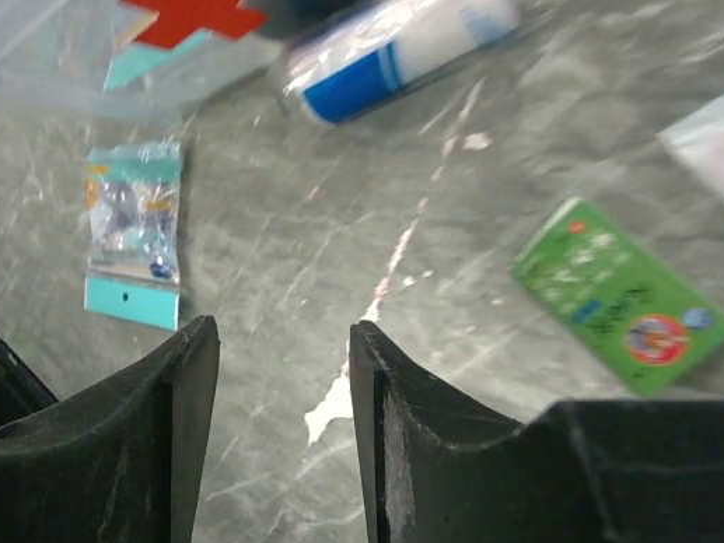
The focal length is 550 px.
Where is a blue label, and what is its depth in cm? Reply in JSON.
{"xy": [364, 84], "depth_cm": 20.2}
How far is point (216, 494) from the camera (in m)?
0.291
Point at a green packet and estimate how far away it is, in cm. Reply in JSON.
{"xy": [650, 326], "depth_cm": 16.0}
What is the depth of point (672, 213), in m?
0.173
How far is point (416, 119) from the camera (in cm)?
21.8
